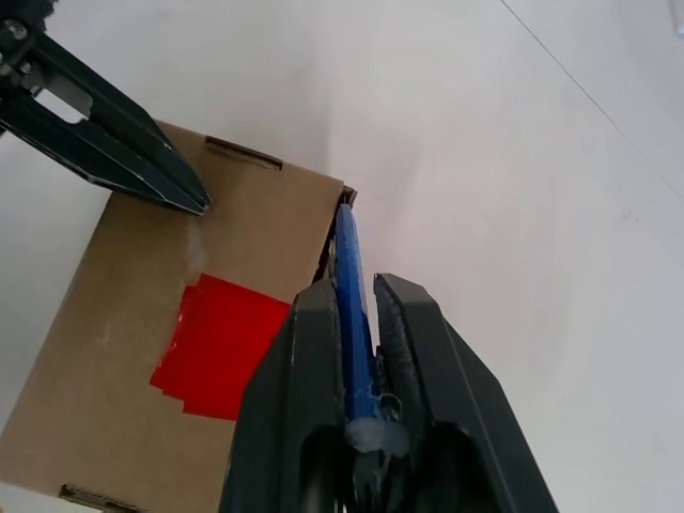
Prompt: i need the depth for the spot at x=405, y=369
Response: 6.5cm

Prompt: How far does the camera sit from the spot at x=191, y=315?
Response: 13.1cm

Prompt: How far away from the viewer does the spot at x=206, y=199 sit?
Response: 14.1cm

